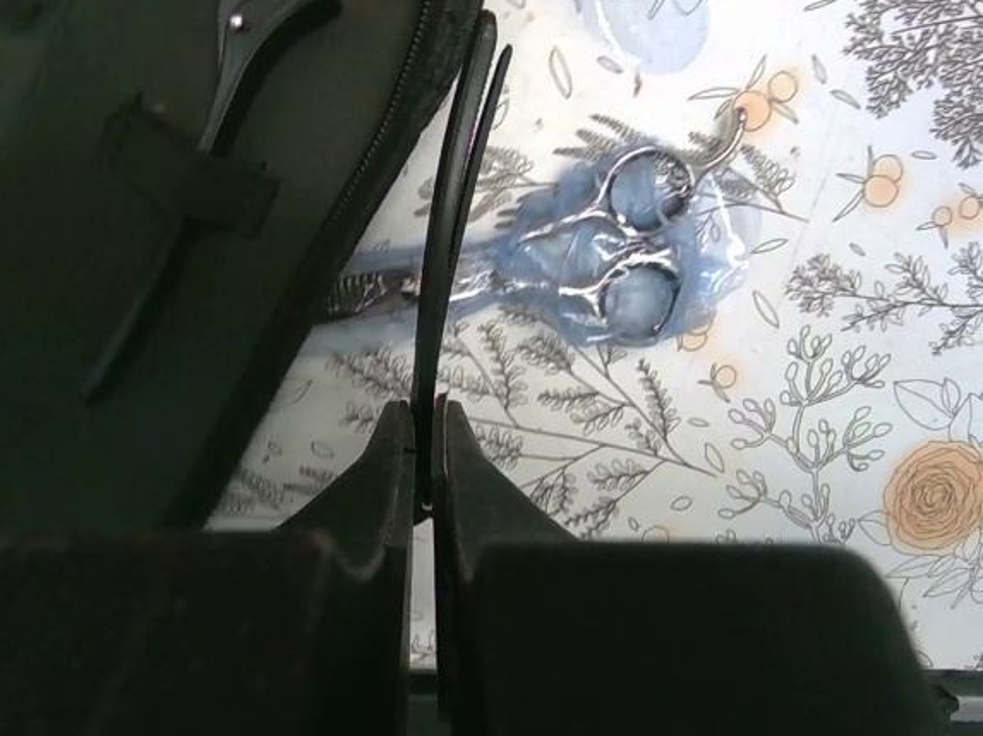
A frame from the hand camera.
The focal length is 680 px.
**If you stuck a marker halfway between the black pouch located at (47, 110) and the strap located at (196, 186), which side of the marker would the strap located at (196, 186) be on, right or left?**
Right.

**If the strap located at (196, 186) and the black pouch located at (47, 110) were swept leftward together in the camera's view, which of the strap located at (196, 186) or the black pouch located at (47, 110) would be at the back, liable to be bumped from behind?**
The strap.

